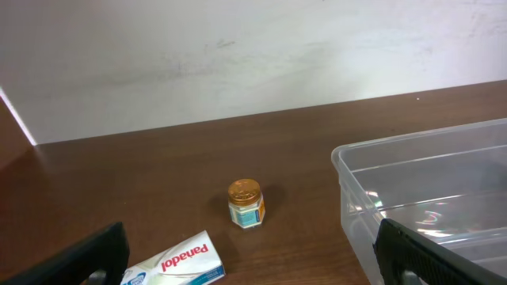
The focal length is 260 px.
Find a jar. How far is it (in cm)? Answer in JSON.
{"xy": [247, 210], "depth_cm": 30.8}
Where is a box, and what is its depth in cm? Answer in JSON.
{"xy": [187, 264], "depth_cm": 25.9}
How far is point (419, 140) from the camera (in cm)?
27.0
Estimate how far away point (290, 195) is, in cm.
36.6
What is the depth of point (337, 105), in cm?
62.1
